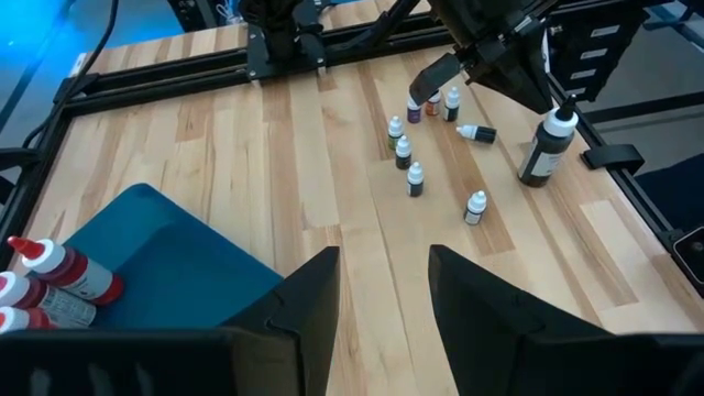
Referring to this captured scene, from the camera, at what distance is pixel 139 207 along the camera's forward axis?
399 mm

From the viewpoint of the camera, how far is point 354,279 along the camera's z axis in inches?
14.61

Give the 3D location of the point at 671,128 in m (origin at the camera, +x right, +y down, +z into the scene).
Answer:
(1.351, -0.312, 1.501)

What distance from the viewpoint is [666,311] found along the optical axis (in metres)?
0.32

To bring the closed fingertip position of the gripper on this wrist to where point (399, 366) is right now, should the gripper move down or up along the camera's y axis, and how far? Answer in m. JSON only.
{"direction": "down", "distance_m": 0.130}

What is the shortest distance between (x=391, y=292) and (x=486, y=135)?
0.759 ft

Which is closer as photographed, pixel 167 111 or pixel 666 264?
pixel 666 264

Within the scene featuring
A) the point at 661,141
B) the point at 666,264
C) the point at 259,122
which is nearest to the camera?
the point at 666,264

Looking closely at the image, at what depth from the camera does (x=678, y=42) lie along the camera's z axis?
180.5cm

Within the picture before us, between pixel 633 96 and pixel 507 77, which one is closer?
pixel 507 77

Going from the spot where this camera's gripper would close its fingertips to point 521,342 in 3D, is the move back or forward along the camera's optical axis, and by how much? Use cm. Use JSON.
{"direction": "back", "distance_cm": 5.2}

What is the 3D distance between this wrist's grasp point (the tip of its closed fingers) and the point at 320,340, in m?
0.04

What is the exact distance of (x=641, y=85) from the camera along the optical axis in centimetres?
165.3

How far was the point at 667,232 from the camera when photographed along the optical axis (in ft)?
1.19

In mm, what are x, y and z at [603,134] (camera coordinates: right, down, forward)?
(1074, -287, 1522)

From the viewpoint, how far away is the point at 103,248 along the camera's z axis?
1.260 feet

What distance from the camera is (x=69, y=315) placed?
1.116 ft

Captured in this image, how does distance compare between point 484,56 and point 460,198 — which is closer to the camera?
point 484,56

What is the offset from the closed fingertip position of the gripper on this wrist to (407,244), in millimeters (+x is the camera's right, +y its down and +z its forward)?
(48, 28, 278)

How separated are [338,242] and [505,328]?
0.34 meters

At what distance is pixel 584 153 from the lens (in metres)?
0.42

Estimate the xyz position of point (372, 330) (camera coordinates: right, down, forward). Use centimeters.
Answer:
(1.7, 12.4, 34.1)

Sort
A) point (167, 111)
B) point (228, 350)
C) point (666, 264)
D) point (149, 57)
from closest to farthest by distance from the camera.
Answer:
1. point (228, 350)
2. point (666, 264)
3. point (167, 111)
4. point (149, 57)

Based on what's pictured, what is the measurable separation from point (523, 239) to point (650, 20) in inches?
92.28

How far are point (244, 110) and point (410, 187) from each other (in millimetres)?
292

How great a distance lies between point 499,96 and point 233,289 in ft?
1.41

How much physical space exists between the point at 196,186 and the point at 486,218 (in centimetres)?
36.2
